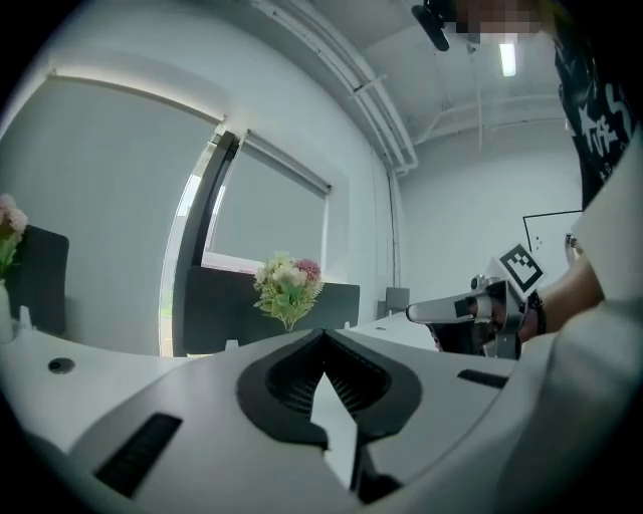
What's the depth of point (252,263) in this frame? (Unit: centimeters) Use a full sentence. Point (252,263) sits 69.5 cm from the camera.
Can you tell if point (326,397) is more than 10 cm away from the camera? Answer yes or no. yes
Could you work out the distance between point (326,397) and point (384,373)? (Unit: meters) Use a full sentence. The distance separating point (326,397) and point (384,373) is roughly 0.320 m.
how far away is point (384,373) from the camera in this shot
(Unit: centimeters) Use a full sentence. Looking through the camera, point (384,373) is about 5.4 cm away.
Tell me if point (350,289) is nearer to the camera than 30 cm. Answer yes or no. no
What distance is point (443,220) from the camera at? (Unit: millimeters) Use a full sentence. Point (443,220) is at a depth of 1671 mm.
